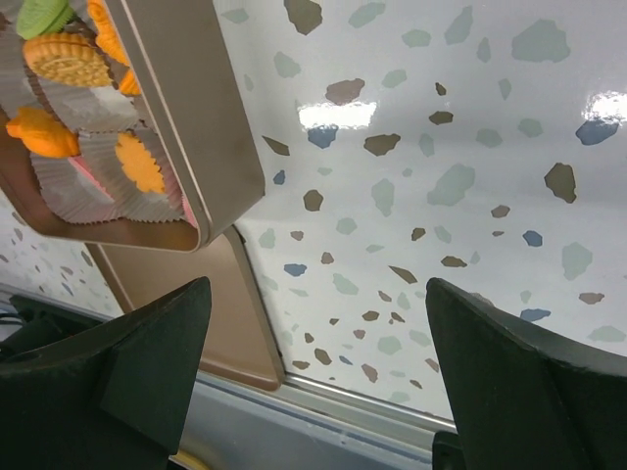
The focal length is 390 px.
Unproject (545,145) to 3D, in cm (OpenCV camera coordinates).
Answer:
(9.4, -4.0, 16.1)

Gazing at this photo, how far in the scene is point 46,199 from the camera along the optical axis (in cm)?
29.4

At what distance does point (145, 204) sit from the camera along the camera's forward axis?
278 mm

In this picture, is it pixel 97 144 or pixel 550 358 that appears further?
pixel 97 144

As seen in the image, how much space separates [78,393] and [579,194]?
0.19 metres

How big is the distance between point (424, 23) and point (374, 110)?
4.2 cm

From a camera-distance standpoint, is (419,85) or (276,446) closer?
(419,85)

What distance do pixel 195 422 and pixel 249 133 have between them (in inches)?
17.62

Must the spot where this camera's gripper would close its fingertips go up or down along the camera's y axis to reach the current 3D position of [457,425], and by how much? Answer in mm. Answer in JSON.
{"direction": "down", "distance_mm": 38}

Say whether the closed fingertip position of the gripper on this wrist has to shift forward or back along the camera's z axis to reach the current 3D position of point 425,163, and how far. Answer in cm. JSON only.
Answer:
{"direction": "forward", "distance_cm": 3.8}

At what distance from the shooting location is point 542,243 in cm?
18.4

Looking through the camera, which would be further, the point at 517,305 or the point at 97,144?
the point at 97,144

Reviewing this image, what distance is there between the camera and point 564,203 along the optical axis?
170 mm

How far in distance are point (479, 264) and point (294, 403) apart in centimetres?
25.2

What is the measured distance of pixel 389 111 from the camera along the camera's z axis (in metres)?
0.18

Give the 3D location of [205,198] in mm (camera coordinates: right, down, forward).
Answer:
(-60, -22, 199)

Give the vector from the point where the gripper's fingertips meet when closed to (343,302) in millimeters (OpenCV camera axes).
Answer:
(17, 24, 118)

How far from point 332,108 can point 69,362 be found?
16.1 cm

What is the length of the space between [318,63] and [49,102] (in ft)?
0.61

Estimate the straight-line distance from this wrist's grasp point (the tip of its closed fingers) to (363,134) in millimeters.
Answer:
87

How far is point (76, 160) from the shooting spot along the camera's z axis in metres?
0.26

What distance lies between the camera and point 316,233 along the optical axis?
24.4cm

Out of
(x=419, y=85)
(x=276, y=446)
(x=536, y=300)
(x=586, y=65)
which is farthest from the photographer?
(x=276, y=446)

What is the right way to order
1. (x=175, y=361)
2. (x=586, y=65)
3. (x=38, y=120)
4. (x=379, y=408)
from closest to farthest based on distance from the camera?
(x=175, y=361), (x=586, y=65), (x=38, y=120), (x=379, y=408)

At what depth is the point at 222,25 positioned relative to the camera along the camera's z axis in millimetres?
194

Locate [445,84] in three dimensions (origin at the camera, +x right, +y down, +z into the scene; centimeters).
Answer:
(5.3, -6.7, 16.5)

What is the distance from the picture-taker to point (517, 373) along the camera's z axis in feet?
0.26
